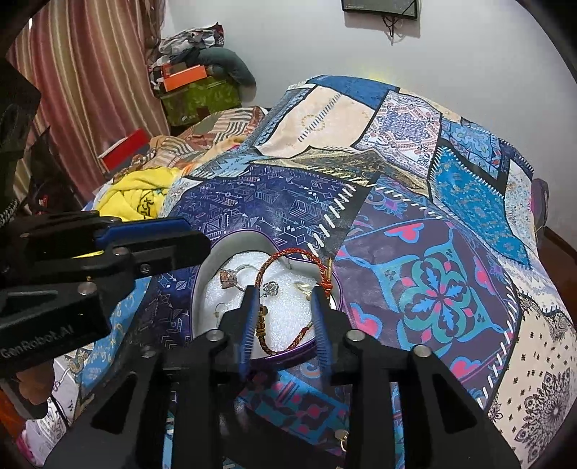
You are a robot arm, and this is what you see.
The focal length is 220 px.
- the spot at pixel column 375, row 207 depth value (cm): 19
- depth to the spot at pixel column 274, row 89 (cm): 132
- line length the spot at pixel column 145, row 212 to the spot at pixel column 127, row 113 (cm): 149
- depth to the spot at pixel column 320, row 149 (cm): 40
